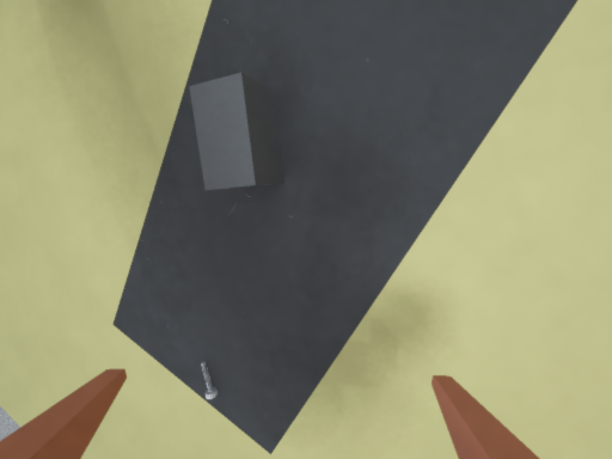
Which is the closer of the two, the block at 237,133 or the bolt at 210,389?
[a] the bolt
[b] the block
[b] the block
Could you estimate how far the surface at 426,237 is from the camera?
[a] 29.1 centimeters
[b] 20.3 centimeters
[b] 20.3 centimeters
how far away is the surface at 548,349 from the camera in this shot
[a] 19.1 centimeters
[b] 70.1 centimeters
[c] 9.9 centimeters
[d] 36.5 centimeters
[a] 19.1 centimeters
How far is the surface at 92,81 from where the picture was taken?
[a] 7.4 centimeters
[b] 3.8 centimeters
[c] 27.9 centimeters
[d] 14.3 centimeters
[c] 27.9 centimeters
